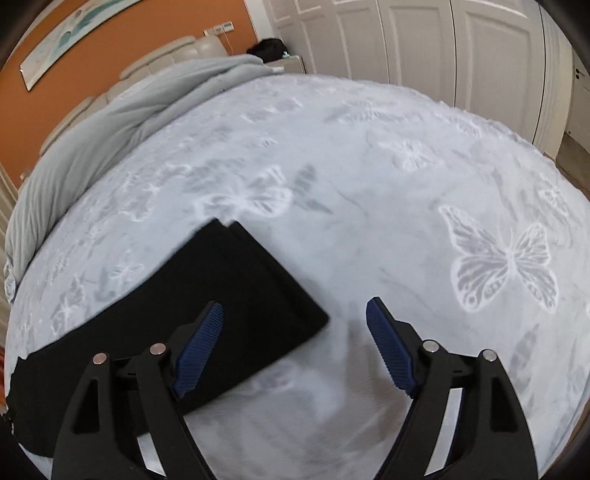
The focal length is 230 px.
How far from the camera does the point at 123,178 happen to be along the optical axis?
0.47 metres

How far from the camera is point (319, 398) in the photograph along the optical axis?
0.362 ft

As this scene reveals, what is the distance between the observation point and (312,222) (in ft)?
0.64

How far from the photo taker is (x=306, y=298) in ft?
0.47

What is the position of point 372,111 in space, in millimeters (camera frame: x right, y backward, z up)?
(130, -314, 212)

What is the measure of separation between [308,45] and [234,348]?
1.83 m

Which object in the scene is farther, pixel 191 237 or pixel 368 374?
pixel 191 237

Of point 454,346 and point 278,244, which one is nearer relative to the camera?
point 454,346

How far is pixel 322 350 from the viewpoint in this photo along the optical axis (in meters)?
0.13

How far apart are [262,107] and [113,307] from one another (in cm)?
47.4

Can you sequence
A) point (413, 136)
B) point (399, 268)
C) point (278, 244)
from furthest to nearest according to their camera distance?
point (413, 136)
point (278, 244)
point (399, 268)

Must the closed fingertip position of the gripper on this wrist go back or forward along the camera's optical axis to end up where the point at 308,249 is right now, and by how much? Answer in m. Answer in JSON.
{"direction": "forward", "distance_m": 0.048}

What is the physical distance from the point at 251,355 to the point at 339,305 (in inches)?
2.60

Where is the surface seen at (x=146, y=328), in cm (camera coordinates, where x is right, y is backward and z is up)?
(-12.9, -15.9, -7.7)

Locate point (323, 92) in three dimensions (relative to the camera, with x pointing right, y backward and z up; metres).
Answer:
(0.068, -0.425, 0.327)

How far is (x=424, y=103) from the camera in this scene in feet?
1.03

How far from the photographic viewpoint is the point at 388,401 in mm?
98

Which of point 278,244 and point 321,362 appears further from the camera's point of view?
point 278,244

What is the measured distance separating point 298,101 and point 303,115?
0.09 metres

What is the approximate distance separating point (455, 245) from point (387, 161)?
121mm

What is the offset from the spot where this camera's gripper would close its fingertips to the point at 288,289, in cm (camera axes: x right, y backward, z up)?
(-0.4, -1.9, 0.5)

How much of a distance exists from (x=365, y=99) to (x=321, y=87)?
161 millimetres

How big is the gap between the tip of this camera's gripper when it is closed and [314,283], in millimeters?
33

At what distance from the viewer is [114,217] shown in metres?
0.33

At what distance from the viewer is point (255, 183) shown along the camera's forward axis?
25.2 centimetres

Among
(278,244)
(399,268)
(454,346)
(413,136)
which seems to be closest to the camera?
(454,346)

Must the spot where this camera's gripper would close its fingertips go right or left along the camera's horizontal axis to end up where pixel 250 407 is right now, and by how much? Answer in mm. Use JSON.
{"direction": "left", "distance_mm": 28}
